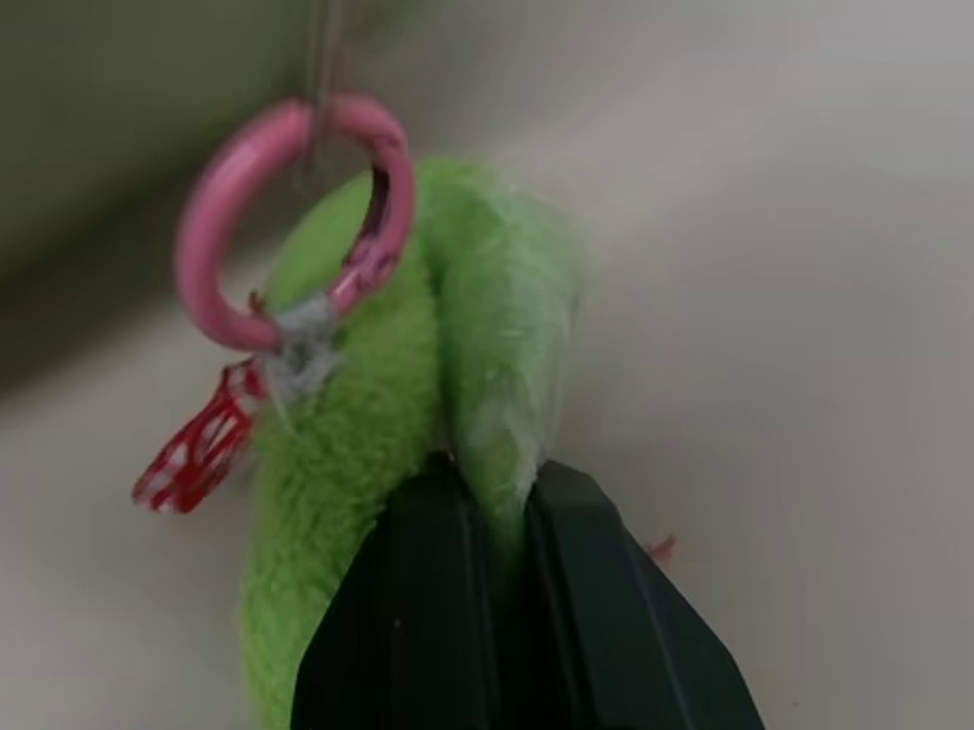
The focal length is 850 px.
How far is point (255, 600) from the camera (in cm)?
8.5
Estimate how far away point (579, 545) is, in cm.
7.1
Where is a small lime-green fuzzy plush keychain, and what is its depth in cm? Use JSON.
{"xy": [447, 357], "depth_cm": 8.7}
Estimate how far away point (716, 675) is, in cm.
6.4
